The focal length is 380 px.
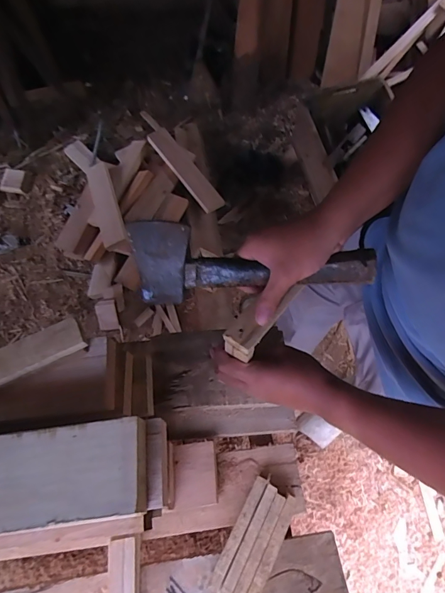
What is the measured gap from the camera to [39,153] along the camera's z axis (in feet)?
5.529

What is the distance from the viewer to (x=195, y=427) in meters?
0.562

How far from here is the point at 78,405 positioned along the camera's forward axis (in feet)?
1.383

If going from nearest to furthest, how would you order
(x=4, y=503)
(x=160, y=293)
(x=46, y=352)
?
(x=4, y=503) < (x=46, y=352) < (x=160, y=293)

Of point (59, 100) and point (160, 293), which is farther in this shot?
point (59, 100)

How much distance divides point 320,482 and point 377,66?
4.762 feet

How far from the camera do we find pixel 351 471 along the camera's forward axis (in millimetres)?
1229

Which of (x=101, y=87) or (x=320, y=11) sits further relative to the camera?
(x=101, y=87)

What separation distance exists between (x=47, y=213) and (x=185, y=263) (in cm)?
134.2

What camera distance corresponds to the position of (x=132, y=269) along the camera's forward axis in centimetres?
137.9

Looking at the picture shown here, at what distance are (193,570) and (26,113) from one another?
1.911m

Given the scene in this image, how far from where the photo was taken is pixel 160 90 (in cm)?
179.2

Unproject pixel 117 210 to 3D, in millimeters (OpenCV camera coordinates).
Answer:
(-397, -328, 1493)

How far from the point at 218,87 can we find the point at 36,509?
1.657 m

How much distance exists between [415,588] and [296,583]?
1108mm

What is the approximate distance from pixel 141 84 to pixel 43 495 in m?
1.836

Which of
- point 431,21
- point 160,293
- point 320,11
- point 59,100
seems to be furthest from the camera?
point 59,100

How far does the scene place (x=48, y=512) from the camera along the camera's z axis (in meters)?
0.326

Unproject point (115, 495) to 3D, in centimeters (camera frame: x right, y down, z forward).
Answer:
(-9.0, 16.9, 32.8)

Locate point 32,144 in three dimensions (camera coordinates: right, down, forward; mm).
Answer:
(-854, -686, 1791)

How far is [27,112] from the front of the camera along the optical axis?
176.2 centimetres

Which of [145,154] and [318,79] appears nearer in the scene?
[145,154]

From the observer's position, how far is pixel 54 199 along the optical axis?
160.0cm
